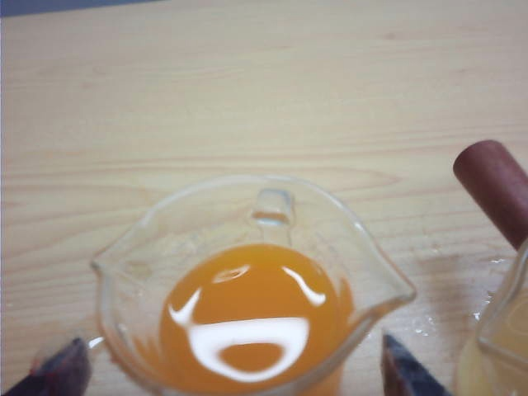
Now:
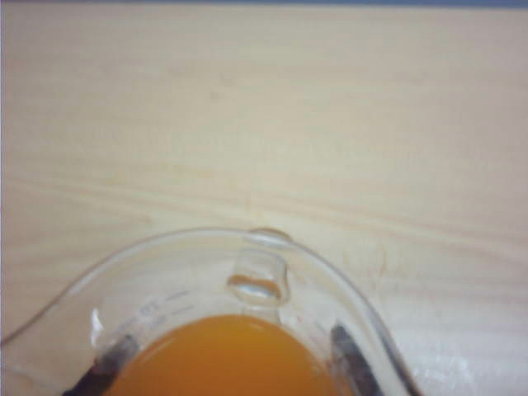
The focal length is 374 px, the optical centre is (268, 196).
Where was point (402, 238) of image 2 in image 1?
[269, 172]
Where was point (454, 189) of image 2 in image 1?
[315, 125]
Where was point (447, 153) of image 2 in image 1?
[310, 97]
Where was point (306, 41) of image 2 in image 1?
[182, 24]
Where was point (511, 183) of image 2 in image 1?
[364, 112]
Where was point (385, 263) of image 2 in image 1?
[254, 195]
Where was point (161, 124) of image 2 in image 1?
[31, 116]
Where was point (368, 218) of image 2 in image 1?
[239, 162]
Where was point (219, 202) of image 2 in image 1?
[92, 175]
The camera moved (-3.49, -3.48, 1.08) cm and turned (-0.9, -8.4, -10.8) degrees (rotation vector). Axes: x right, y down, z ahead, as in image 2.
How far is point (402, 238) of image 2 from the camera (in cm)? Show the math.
In image 1: (269, 172)
Lens distortion: small
Corrected for the turn = (269, 172) rotated by (0.9, 8.4, 10.8) degrees = (329, 172)
Parallax in x = 329 − 402 = -73 px
Pixels from centre = 329 − 268 = 61 px
Depth = (focal length × move right − pixels from centre × move ahead) / parallax = (374 × (-3.49) − 61 × 1.08) / (-73) = (-1305.26 − 65.88) / (-73) = -1371.14 / (-73) = 18.8 cm
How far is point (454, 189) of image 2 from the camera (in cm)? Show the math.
In image 1: (315, 125)
Lens distortion: small
Corrected for the turn = (315, 125) rotated by (0.9, 8.4, 10.8) degrees = (386, 132)
Parallax in x = 386 − 454 = -68 px
Pixels from centre = 386 − 268 = 118 px
Depth = (focal length × move right − pixels from centre × move ahead) / parallax = (374 × (-3.49) − 118 × 1.08) / (-68) = (-1305.26 − 127.44) / (-68) = -1432.7 / (-68) = 21.1 cm
